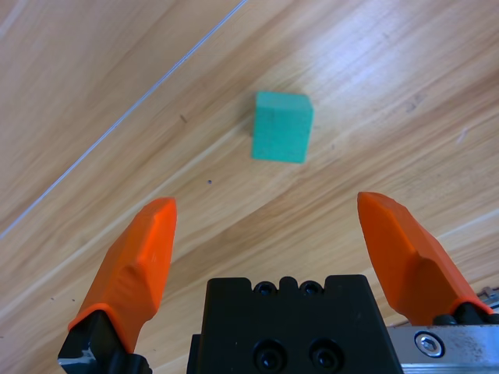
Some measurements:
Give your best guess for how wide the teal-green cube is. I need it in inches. 1.5
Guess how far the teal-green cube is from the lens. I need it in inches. 8.3
